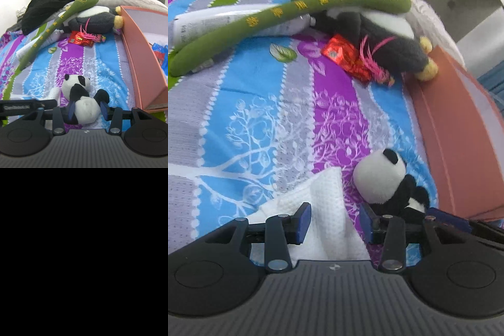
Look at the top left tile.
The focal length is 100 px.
Question: The pink feathered trinket @ (x=93, y=36) or the salmon-pink cardboard box @ (x=143, y=72), farther from camera?
Answer: My answer is the pink feathered trinket.

Question: depth of point (x=52, y=68)
I need it in millimeters.
Answer: It's roughly 293 mm from the lens.

Question: Find the depth of point (x=54, y=120). I need it in millimeters.
Answer: I'd estimate 71 mm.

Question: How far off is point (x=50, y=8) from whoever took this picture, in millimeters?
Answer: That's 430 mm.

Question: What's the depth of point (x=149, y=85) in this frame, in millimeters?
Answer: The camera is 124 mm from point (x=149, y=85).

Question: distance camera point (x=84, y=83)
I need it in millimeters.
Answer: Estimated at 164 mm.

Question: From where this photo was taken, how far away is point (x=50, y=36), in millimeters?
Answer: I'd say 332 mm.

